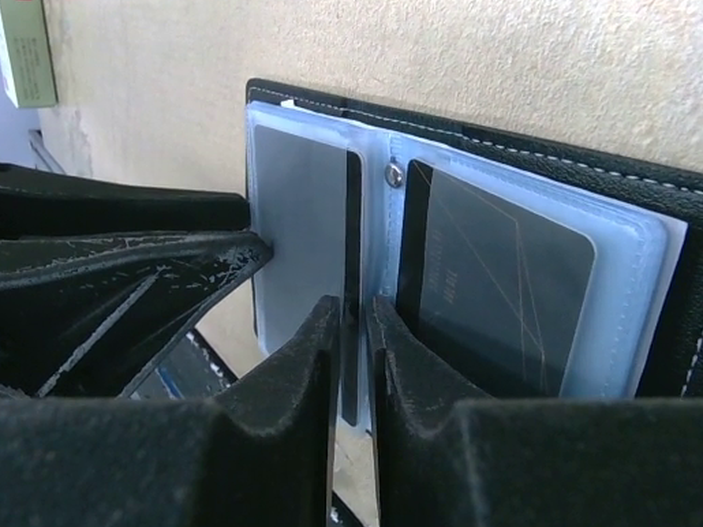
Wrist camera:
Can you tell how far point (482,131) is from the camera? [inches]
About 4.4 in.
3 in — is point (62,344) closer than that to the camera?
No.
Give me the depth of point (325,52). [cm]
About 15.0 cm.
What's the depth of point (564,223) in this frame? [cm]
About 9.6 cm.
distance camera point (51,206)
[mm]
About 162 mm.
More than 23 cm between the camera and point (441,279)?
No.
